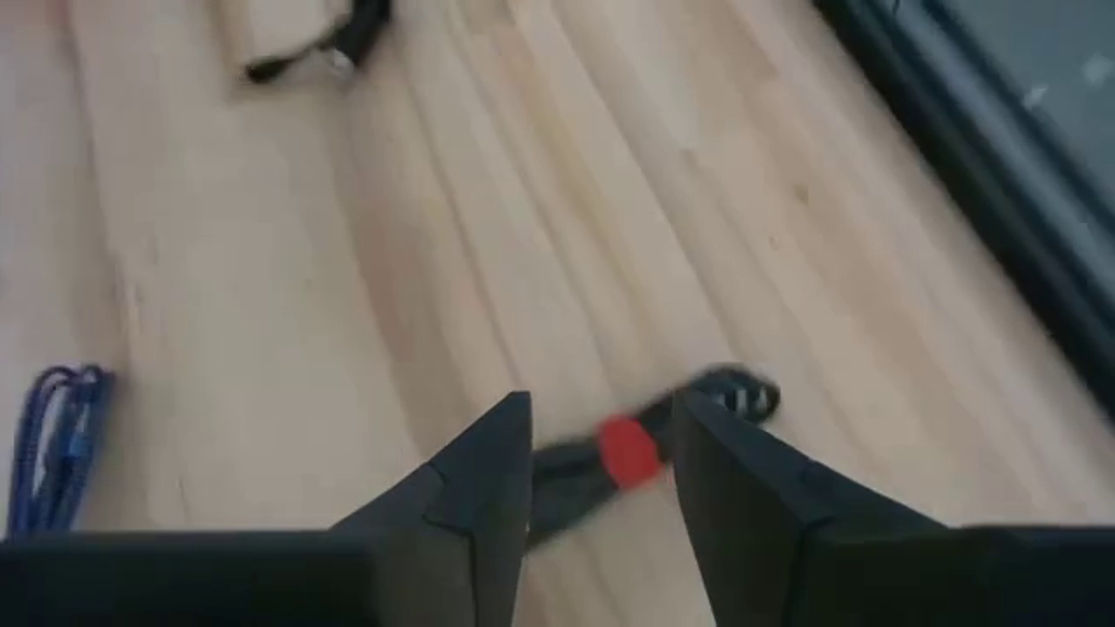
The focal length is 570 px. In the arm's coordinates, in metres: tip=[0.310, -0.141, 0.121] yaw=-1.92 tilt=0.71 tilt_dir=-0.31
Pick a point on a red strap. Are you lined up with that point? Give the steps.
Red strap: pixel (629, 451)
Where the gripper would land, going straight down: (591, 467)
Error right in the picture ~ 0.014 m
Error up in the picture ~ 0.005 m
Picture right, in the arm's axes = (cos(yaw), sin(yaw)) = (cos(-1.92), sin(-1.92)) = (-0.342, -0.940)
Picture up, in the arm's axes = (-sin(yaw), cos(yaw)) = (0.940, -0.342)
Move = error right * picture right + error up * picture up = 0.014 * (-0.342, -0.940) + 0.005 * (0.940, -0.342) = (0.000, -0.015) m
Goal = tip + move = (0.310, -0.141) + (0.000, -0.015) = (0.310, -0.156) m
Length of the move = sqrt(0.000**2 + (-0.015)**2) = 0.015 m
Lined up (within 0.02 m)? 0.015 < 0.02, so yes
